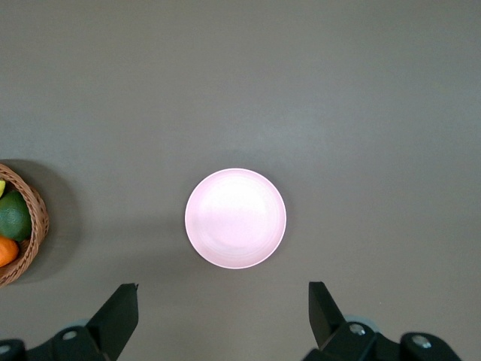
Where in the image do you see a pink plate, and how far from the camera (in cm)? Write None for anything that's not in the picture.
(235, 219), 58 cm
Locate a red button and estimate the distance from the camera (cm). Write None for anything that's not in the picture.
None
